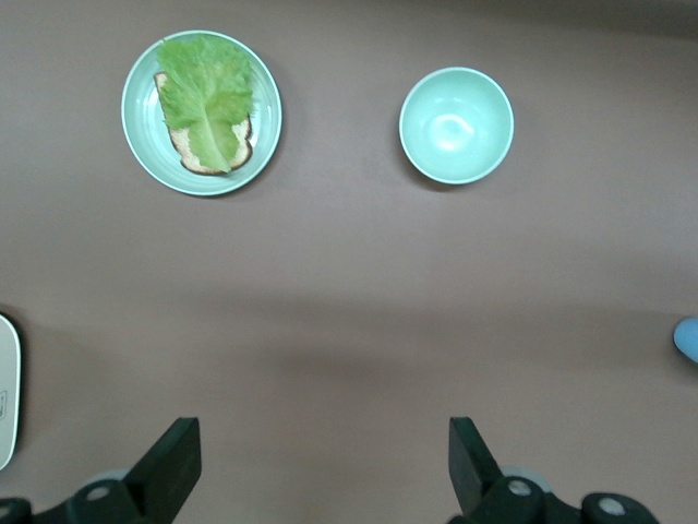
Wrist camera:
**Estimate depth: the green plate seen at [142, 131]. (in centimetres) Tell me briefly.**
Somewhere near 53.5 cm.

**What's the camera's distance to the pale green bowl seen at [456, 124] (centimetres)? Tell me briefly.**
53.5 cm from the camera.

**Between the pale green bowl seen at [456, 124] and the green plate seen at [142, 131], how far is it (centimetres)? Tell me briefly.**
approx 40.0 cm

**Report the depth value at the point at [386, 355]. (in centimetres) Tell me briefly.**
Roughly 58.0 cm.

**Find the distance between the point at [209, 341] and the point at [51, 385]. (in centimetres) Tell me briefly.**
Around 23.6 cm, point to point.

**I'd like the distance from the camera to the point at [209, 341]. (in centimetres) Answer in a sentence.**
I'd estimate 57.9 cm.

